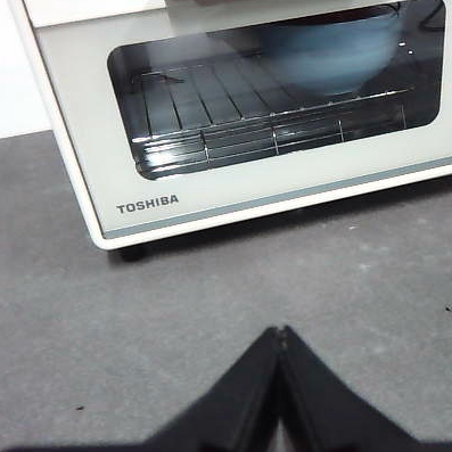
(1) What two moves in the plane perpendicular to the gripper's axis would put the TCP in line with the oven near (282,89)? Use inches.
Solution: Go 0.1 inches to the right and 1.7 inches up.
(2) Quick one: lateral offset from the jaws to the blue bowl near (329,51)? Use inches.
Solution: About 1.3 inches to the right.
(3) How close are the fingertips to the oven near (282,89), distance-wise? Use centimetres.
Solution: It measures 26.2 centimetres.
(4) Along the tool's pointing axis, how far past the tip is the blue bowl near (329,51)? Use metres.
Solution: The blue bowl near (329,51): 0.261 metres.
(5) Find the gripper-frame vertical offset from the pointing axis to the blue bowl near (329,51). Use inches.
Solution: Shift 2.6 inches up.
